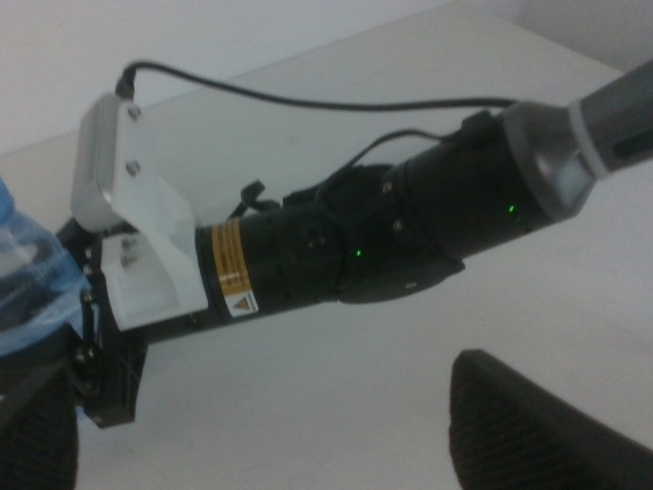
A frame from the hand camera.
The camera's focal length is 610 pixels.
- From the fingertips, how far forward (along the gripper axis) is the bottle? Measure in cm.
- around 16.9 centimeters
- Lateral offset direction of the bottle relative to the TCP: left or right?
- left
